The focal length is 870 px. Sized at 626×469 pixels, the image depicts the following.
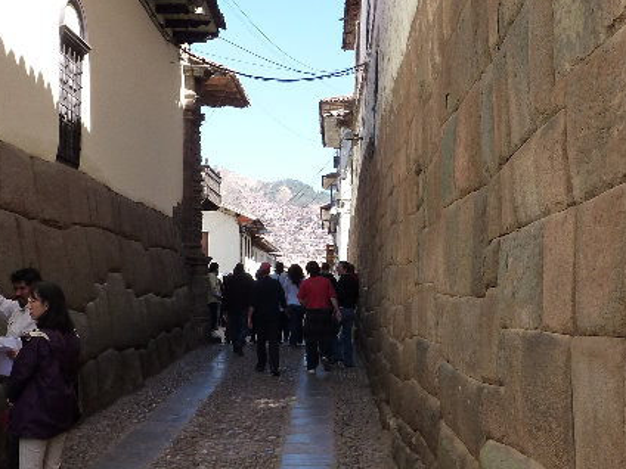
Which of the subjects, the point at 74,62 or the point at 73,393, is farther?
the point at 74,62

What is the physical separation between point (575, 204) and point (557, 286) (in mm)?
298

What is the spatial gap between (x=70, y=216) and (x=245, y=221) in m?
29.2

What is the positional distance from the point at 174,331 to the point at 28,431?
30.4 ft

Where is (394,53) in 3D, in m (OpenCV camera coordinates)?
(0.77, -1.71, 8.28)

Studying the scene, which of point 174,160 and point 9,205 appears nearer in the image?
point 9,205

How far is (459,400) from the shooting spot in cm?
420

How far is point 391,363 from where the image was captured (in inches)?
306

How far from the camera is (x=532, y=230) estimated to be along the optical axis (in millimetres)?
2960

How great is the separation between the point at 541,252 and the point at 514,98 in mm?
608

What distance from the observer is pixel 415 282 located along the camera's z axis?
245 inches

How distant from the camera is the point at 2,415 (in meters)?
6.23

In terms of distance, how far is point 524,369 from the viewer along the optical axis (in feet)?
9.92

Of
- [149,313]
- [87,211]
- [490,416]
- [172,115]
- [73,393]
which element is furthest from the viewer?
[172,115]

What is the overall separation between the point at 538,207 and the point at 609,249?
0.66 metres

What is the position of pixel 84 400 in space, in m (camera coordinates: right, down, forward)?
(-2.30, 1.67, 8.68)

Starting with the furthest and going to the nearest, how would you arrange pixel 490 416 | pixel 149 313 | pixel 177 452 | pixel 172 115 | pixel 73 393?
pixel 172 115
pixel 149 313
pixel 177 452
pixel 73 393
pixel 490 416

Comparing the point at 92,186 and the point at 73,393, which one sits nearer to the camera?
the point at 73,393

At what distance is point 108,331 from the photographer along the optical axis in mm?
9895

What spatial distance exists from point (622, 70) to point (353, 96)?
881 inches

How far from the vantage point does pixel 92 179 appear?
10.1 metres

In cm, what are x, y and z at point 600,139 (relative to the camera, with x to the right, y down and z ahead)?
(74, -25, 228)

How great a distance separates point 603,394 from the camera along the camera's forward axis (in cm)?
225
